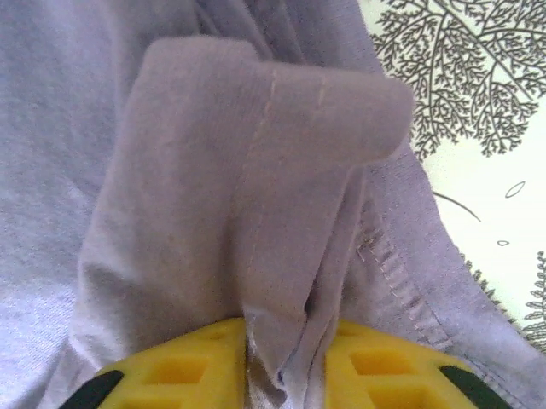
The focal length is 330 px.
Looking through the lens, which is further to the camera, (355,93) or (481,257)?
(481,257)

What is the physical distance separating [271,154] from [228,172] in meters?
0.010

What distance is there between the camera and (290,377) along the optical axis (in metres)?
0.078

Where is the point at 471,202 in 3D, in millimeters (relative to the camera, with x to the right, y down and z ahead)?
(51, 0, 86)

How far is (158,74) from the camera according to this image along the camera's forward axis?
0.068m

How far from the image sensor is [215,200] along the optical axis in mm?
76

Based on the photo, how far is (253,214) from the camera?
0.260 ft

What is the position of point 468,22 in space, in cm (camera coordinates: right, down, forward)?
(4.3, -4.1, 7.4)

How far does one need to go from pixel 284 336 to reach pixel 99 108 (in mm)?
69

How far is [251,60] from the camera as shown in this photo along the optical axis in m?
0.067

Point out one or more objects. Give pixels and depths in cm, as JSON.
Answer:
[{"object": "t-shirt", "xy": [214, 170], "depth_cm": 7.3}]

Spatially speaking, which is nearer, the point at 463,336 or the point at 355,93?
the point at 355,93

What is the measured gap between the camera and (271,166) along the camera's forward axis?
0.239ft

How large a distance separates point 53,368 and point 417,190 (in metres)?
0.114

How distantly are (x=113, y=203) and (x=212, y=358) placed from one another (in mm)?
42

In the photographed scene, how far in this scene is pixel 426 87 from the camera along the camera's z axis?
7.8cm

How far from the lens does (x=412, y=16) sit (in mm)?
74
